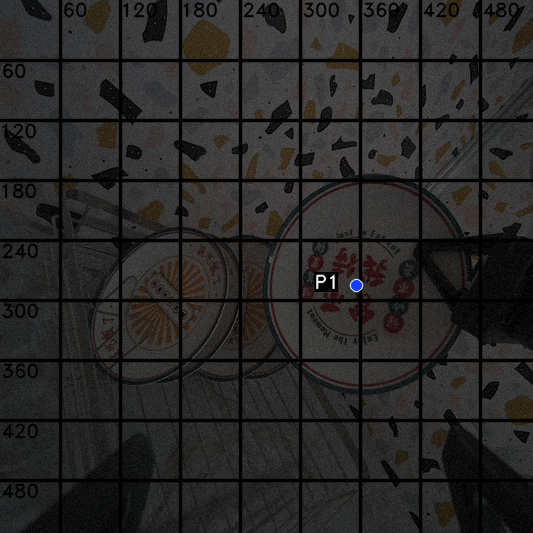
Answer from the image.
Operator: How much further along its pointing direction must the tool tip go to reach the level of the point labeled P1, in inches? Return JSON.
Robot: {"value_in": 7.9}
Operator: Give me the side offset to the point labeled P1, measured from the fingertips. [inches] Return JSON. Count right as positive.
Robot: {"right_in": 2.3}
